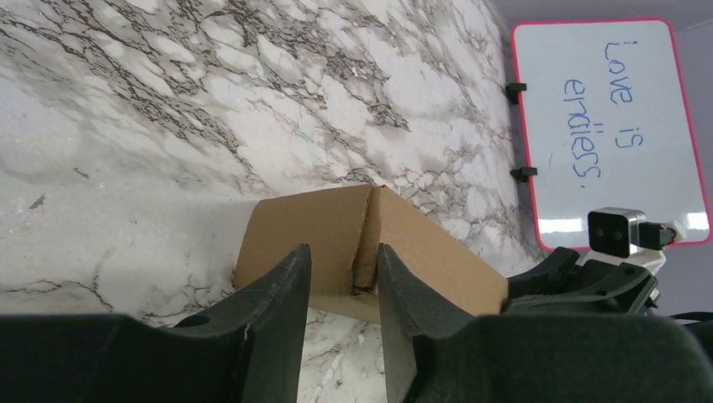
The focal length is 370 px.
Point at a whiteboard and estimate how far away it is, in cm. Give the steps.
Location: (612, 154)
Opposite edges: (524, 144), (689, 123)
Size in pixels = sqrt((689 - 524)^2 + (144 - 123)^2) = 166 px
Actual size: about 29.5 cm
Depth = focal length * actual size / size in pixels = 370 * 29.5 / 166 = 65.8 cm
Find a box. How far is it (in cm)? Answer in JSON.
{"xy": [342, 218], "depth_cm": 16.8}
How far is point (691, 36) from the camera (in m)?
0.706
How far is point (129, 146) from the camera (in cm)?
17.2
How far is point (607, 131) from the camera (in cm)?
63.1
